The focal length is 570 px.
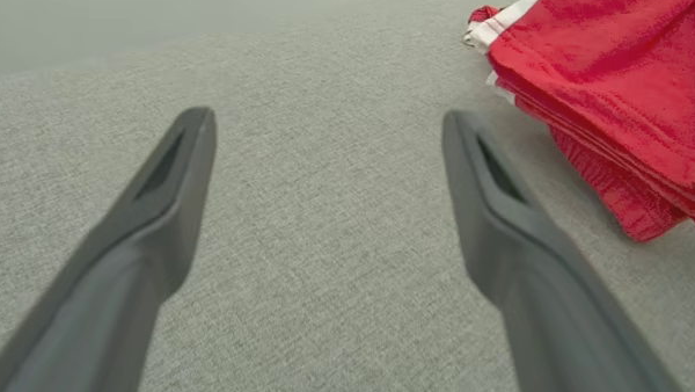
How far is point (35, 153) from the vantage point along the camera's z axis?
0.269 metres

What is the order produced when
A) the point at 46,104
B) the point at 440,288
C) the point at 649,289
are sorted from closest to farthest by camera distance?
the point at 440,288, the point at 649,289, the point at 46,104

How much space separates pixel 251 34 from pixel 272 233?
22.1cm

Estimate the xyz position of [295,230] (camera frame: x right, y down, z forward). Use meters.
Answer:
(-0.023, 0.014, 0.254)

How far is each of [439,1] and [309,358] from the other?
16.15 inches

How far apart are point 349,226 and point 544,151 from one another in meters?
0.144

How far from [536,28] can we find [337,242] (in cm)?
16.7

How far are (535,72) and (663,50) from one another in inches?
2.39

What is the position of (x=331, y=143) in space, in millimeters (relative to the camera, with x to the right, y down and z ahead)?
(-8, -29, 308)

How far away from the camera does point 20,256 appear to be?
22.0 cm

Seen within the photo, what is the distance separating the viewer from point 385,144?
0.315 m

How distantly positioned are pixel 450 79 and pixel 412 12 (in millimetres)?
130

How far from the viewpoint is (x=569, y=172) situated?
326 mm

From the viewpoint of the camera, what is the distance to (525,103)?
1.013 ft

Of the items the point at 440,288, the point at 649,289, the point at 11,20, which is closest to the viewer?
the point at 440,288

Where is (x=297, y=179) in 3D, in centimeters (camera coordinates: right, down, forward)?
(-2.5, -0.9, 28.1)

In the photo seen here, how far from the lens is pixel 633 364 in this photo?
2.65 inches

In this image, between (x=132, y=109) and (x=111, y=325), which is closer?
(x=111, y=325)

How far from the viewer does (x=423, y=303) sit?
0.786 feet

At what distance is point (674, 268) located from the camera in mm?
286

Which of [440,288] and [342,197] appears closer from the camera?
[440,288]

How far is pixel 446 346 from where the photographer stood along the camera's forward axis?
227 millimetres

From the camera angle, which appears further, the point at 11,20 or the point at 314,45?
the point at 11,20
